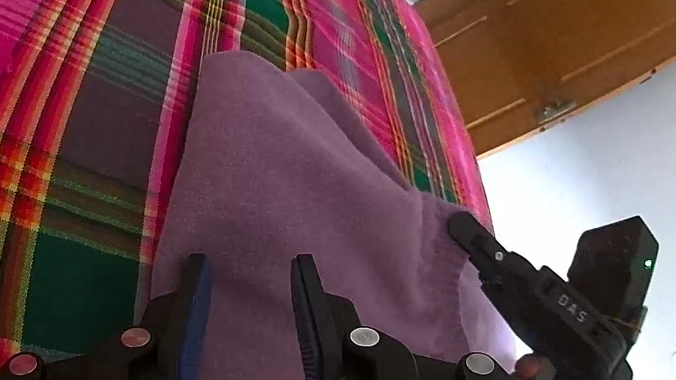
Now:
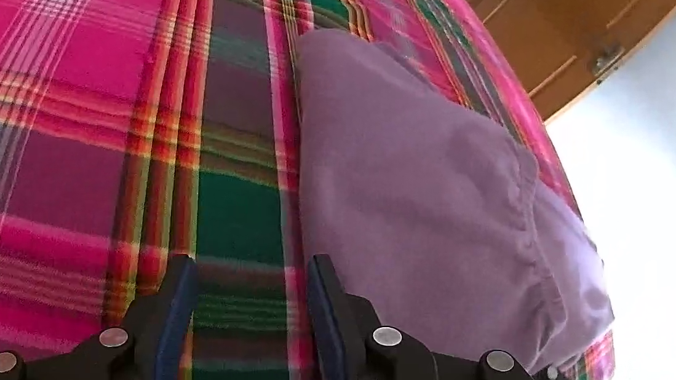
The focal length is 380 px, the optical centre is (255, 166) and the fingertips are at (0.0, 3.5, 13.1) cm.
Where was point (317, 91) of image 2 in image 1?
[211, 135]
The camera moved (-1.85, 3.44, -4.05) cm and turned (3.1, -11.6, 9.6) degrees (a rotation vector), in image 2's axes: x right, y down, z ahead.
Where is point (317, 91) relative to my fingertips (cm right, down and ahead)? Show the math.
Same point in image 1: (211, 135)
Lens distortion: small
Corrected for the turn = (211, 135) rotated by (-3.1, 11.6, -9.6) degrees = (285, 157)
Parallax in y = 157 − 91 = 66 px
Pixels from centre = 157 − 166 = -9 px
Depth = (focal length × move down − pixels from centre × move ahead) ÷ parallax = (380 × 3.44 − (-9) × (-4.05)) ÷ 66 = (1307.2 − 36.45) ÷ 66 = 1270.75 ÷ 66 = 19.3 cm
Right of the camera = (x − centre x) × depth ÷ focal length = (317 − 255) × 19.3 ÷ 380 = 3.1 cm
Down from the camera = (y − centre y) × depth ÷ focal length = (91 − 166) × 19.3 ÷ 380 = -3.8 cm
Offset = (right, down, depth) − fingertips = (3.1, -3.8, 19.3) − (0.0, 3.5, 13.1) = (3.1, -7.3, 6.2) cm
Would closing now pinch that exact spot? no
